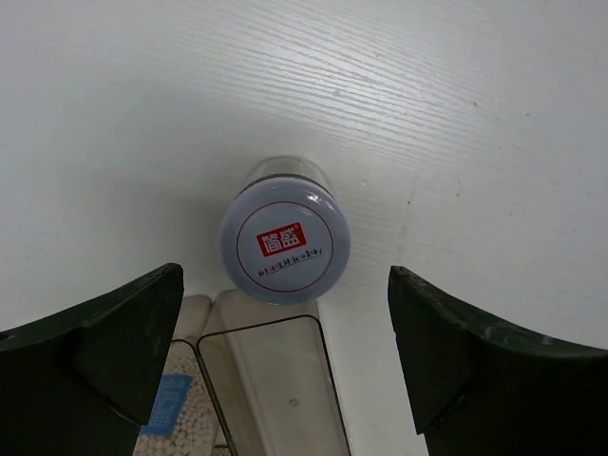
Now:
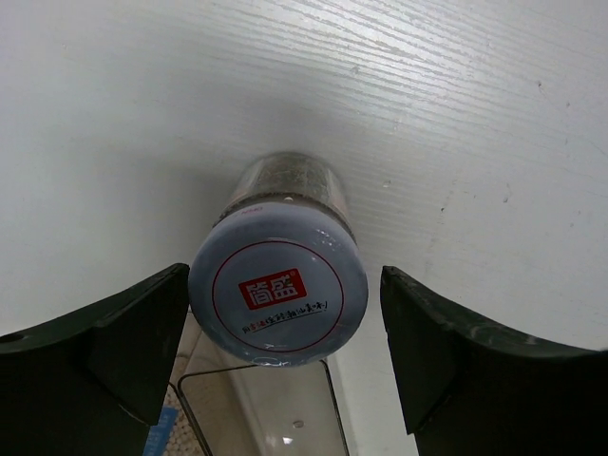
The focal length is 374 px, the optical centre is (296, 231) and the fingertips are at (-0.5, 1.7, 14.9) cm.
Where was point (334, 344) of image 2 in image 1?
[326, 283]
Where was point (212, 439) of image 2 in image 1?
[223, 402]
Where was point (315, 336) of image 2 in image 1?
[312, 278]
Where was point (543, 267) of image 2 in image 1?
[492, 250]
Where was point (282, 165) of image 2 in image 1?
[282, 163]
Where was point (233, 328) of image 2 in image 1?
[251, 272]
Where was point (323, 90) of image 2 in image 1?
[311, 108]
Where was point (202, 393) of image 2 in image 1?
[213, 361]
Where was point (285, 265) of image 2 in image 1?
[291, 220]
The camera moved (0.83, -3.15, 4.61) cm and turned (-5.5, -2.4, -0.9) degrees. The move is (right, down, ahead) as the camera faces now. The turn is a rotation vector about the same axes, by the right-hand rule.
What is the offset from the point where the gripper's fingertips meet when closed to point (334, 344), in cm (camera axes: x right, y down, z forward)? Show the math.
Same point in image 1: (326, 283)
Lens distortion: small
Corrected for the turn = (326, 283) rotated by (5.5, 2.4, 0.9) degrees = (341, 247)
Parallax in y = 247 - 344 = -97 px
Pixels from centre = 247 - 231 = 16 px
Depth = (focal length * move down - pixels from centre * move ahead) / parallax = (374 * (-3.15) - 16 * 4.61) / (-97) = (-1178.1 - 73.76) / (-97) = -1251.86 / (-97) = 12.9 cm
Right of the camera = (x - centre x) * depth / focal length = (334 - 296) * 12.9 / 374 = 1.3 cm
Down from the camera = (y - centre y) * depth / focal length = (344 - 231) * 12.9 / 374 = 3.9 cm
Offset = (right, down, depth) - fingertips = (1.3, 3.9, 12.9) - (-0.5, 1.7, 14.9) = (1.8, 2.2, -2.0) cm
Is that point where the fingertips would close? maybe
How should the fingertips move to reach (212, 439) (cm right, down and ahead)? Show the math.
Same point in image 1: (223, 402)
Lens distortion: small
Corrected for the turn = (223, 402) rotated by (5.5, 2.4, 0.9) degrees = (239, 358)
Parallax in y = 358 - 439 = -81 px
Pixels from centre = 358 - 231 = 127 px
Depth = (focal length * move down - pixels from centre * move ahead) / parallax = (374 * (-3.15) - 127 * 4.61) / (-81) = (-1178.1 - 585.47) / (-81) = -1763.57 / (-81) = 21.8 cm
Right of the camera ≈ -5.0 cm
Down from the camera ≈ 12.3 cm
Offset = (right, down, depth) - fingertips = (-5.0, 12.3, 21.8) - (-0.5, 1.7, 14.9) = (-4.5, 10.6, 6.9) cm
Is that point where the fingertips would close? no
